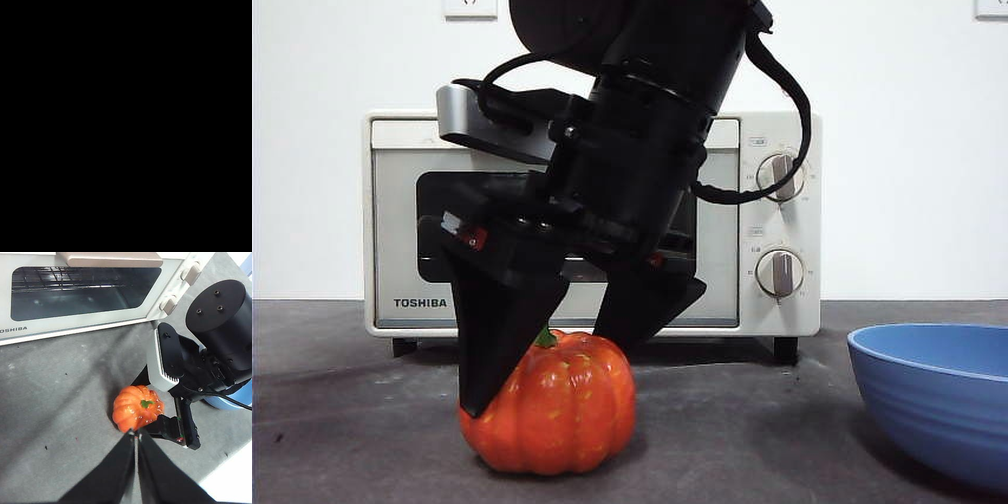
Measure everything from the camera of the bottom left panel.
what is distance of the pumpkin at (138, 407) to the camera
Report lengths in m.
0.352 m

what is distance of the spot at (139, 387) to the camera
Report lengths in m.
0.373 m

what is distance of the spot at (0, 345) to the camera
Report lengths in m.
0.347 m

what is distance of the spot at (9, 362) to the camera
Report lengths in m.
0.363 m

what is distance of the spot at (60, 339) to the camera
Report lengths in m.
0.418 m

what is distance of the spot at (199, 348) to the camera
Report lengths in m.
0.310 m

